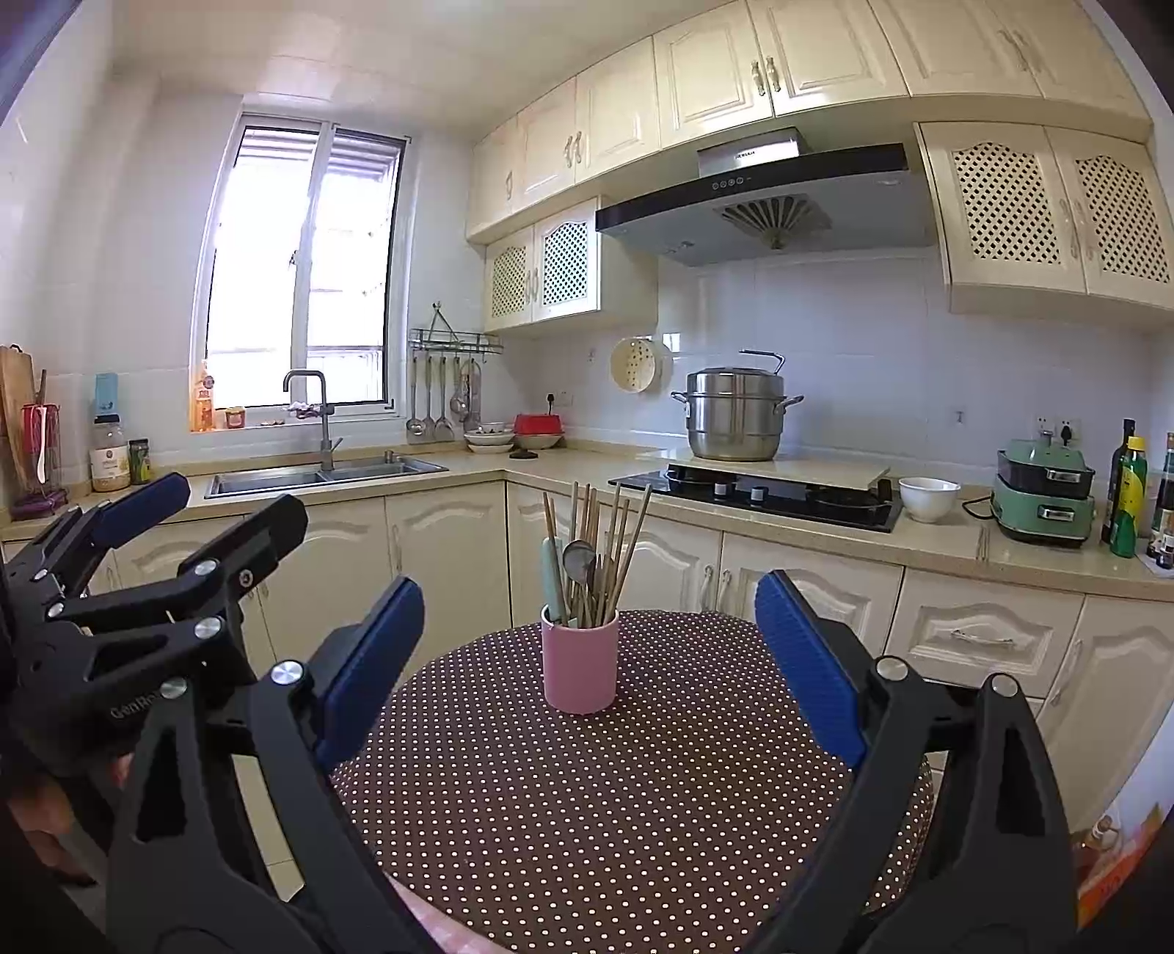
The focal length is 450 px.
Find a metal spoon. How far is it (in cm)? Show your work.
Pixel: (442, 422)
Edge pixels: (444, 354), (444, 440)
Apparent size = 440 - 354 = 86 px
True size ≈ 38.1 cm
Distance = focal length · true size / apparent size = 450 · 38.1 / 86 = 199.4 cm
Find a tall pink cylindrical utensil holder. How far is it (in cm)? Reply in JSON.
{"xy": [580, 660], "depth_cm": 41.9}
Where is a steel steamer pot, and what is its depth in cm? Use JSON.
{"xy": [735, 409], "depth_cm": 113.9}
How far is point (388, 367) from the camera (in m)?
1.796
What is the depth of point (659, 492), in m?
1.158
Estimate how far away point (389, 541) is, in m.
1.223
